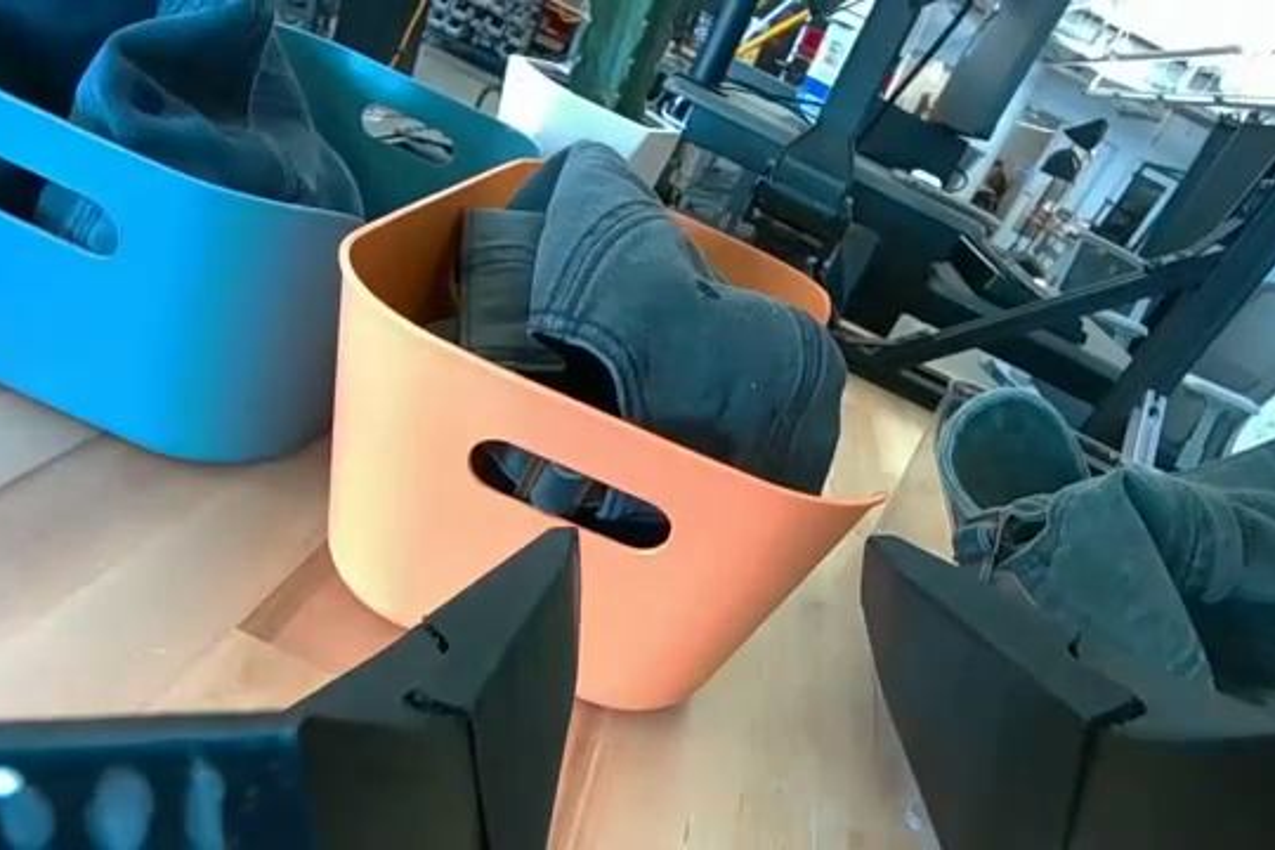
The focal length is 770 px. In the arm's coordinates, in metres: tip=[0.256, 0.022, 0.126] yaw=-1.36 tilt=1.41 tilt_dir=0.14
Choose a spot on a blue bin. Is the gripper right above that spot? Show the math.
Blue bin: pixel (138, 331)
Going straight down, the gripper lands: below the picture
Error right in the picture ≈ -0.158 m
Error up in the picture ≈ 0.143 m
Picture right, in the arm's axes = (cos(yaw), sin(yaw)) = (cos(-1.36), sin(-1.36)) = (0.209, -0.978)
Picture up, in the arm's axes = (-sin(yaw), cos(yaw)) = (0.978, 0.209)
Move = error right × picture right + error up × picture up = -0.158 × (0.209, -0.978) + 0.143 × (0.978, 0.209) = (0.107, 0.184) m
New position = tip + move = (0.256, 0.022) + (0.107, 0.184) = (0.363, 0.206) m
Length of the move = √(0.107² + 0.184²) = 0.213 m
Lined up (within 0.02 m)? 0.213 ≥ 0.02, so no
